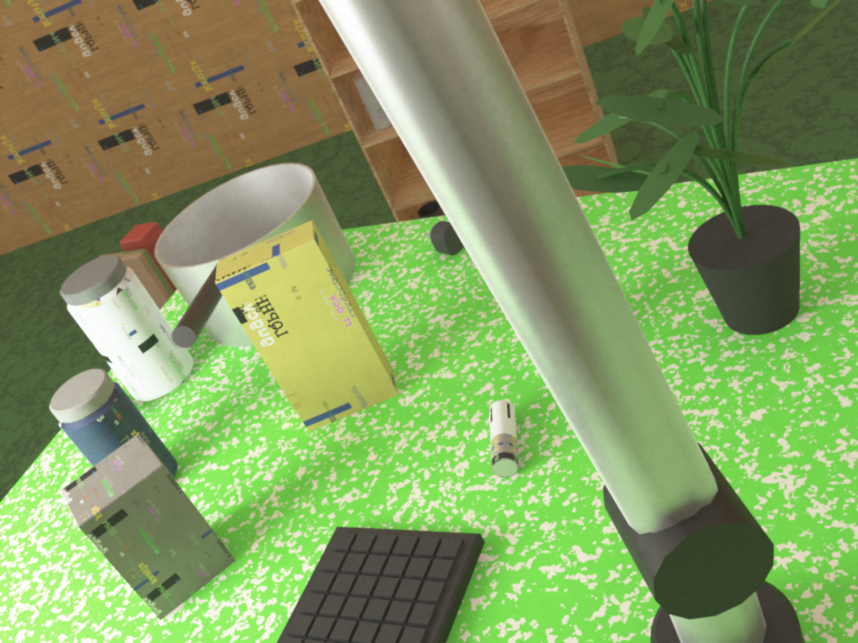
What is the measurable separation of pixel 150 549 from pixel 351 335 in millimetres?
246

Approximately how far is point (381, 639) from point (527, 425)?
0.731 feet

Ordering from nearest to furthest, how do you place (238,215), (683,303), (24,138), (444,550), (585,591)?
(585,591) → (444,550) → (683,303) → (238,215) → (24,138)

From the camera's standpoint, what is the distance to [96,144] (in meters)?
3.424

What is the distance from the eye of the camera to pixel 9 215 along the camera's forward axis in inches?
142.35

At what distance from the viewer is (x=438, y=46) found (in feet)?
1.095

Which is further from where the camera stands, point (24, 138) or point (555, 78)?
point (24, 138)

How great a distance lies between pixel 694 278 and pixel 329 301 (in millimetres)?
326

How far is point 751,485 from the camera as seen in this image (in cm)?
67.6

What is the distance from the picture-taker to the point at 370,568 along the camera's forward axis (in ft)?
2.393

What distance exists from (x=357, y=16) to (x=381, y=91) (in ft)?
0.101

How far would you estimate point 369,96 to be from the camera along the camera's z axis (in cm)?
220.5

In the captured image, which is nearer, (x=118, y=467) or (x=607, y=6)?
(x=118, y=467)

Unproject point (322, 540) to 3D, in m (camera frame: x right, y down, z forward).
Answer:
(-0.086, 0.178, 0.798)

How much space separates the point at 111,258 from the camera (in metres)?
1.032

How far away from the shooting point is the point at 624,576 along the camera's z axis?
65.8cm

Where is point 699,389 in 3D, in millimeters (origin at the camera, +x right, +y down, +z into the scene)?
(212, 53, 767)
